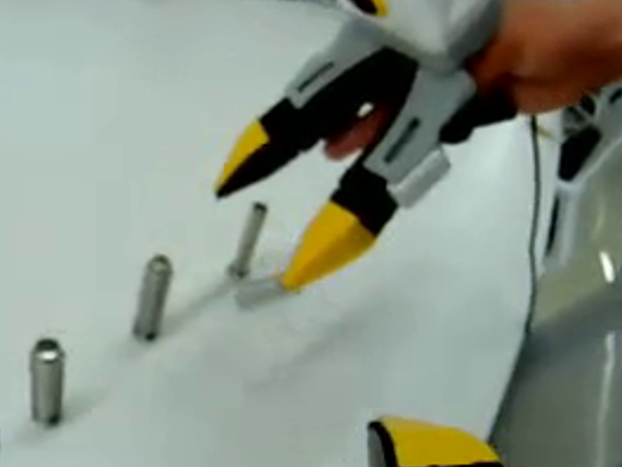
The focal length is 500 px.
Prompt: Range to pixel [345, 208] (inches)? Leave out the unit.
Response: 9.4

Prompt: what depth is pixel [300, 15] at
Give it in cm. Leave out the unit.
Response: 130.6

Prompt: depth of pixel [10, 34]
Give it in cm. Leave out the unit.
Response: 60.0

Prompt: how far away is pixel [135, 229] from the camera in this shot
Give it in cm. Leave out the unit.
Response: 35.5

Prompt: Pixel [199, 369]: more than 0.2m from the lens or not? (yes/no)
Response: Yes

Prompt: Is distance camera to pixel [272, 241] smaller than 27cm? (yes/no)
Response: No

